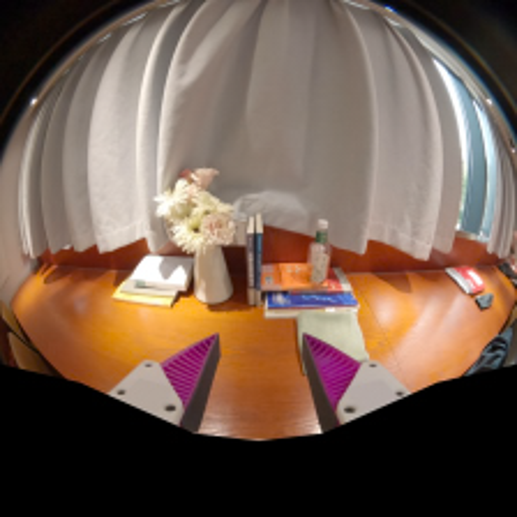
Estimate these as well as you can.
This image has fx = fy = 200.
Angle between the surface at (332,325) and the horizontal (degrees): 3°
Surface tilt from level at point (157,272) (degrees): 9°
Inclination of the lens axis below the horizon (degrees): 29°
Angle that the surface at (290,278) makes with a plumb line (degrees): 90°
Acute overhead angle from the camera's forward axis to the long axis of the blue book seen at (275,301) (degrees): 88°
